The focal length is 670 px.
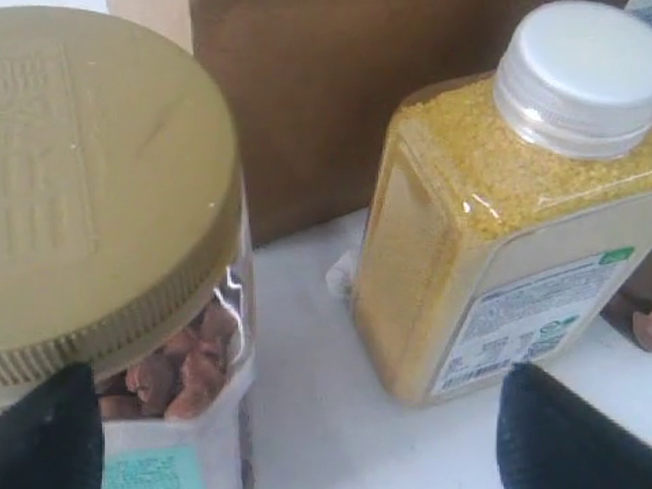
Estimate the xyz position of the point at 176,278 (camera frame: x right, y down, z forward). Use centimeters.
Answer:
(-2.7, 0.6, 12.0)

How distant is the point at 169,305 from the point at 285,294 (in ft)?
0.587

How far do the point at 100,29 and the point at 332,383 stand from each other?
17.2 cm

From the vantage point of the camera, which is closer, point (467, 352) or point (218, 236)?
point (218, 236)

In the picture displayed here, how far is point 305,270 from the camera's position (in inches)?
12.12

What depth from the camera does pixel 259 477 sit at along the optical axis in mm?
252

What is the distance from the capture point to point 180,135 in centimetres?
13.8

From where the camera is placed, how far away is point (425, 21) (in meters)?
0.233

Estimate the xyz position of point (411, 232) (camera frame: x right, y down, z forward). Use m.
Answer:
(0.026, -0.004, 0.203)

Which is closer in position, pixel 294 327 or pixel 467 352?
pixel 467 352

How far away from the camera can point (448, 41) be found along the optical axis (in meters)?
0.247

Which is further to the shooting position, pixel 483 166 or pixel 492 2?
pixel 492 2

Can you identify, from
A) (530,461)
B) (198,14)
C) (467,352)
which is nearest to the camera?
(530,461)

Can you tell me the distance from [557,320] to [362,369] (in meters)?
0.081

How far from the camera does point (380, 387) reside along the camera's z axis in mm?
278

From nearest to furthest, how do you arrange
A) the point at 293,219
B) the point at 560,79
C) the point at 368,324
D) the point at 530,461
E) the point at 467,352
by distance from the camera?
the point at 530,461
the point at 560,79
the point at 467,352
the point at 368,324
the point at 293,219

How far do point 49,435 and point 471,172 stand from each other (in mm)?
123

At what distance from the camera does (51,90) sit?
14.1 centimetres

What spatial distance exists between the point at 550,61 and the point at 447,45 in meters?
0.087

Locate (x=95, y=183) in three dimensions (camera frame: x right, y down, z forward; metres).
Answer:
(-0.045, -0.012, 0.129)

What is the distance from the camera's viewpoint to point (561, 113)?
0.166 meters

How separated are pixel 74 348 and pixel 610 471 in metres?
0.083

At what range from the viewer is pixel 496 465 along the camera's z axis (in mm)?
262
